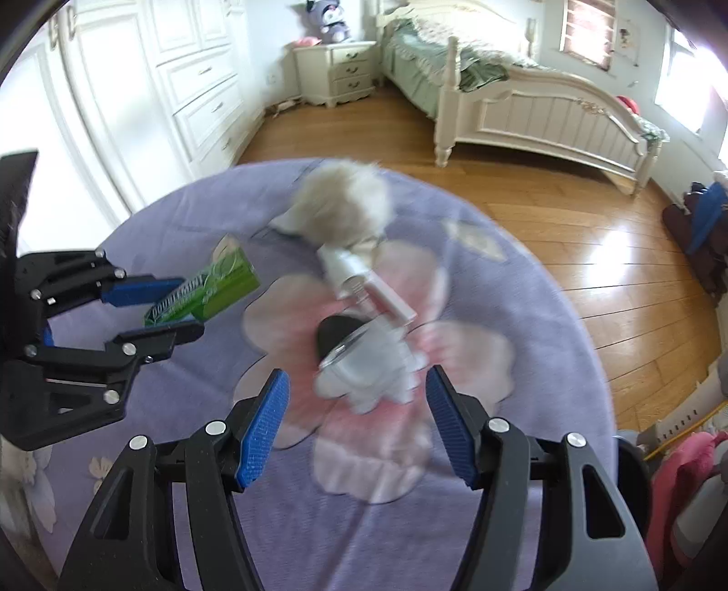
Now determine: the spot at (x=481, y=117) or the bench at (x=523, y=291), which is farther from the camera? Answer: spot at (x=481, y=117)
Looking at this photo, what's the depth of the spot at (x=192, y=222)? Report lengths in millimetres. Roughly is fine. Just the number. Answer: 234
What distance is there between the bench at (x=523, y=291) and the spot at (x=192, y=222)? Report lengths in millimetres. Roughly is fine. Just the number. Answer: 294
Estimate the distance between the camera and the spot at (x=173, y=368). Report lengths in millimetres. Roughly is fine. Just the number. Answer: 159
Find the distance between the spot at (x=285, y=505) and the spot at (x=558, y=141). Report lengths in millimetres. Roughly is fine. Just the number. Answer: 1859
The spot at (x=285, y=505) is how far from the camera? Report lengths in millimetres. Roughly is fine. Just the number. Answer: 115
